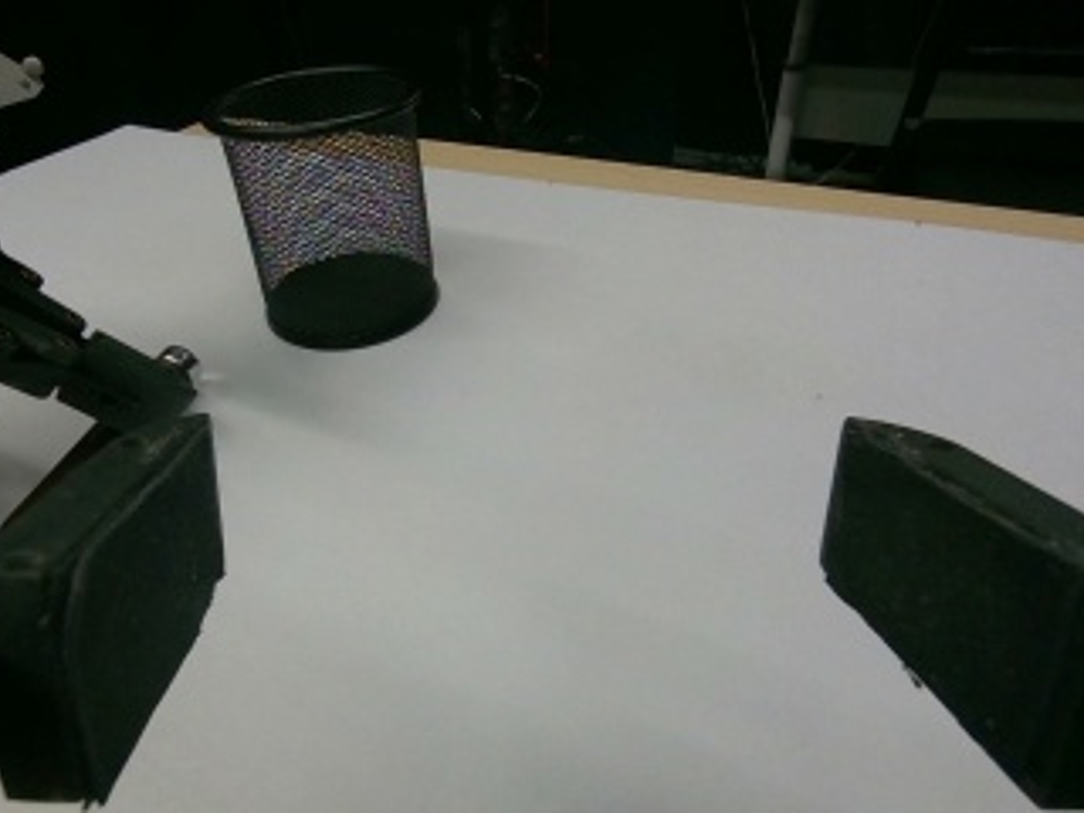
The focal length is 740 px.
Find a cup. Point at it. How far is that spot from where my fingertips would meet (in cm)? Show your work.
Where the fingertips would meet: pixel (513, 448), depth ≈ 11.2 cm
Cup: pixel (316, 127), depth ≈ 26.5 cm
Ahead = object depth − fingertip depth = 26.5 − 11.2 = 15.3 cm
Right of the fingertips ≈ -5.9 cm
Down from the fingertips ≈ -10.7 cm
Distance = √(ahead² + right² + down²) = √(15.3² + (-5.9)² + (-10.7)²) = 19.6 cm
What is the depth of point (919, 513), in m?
0.077
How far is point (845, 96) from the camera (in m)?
1.439
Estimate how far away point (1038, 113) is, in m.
1.269
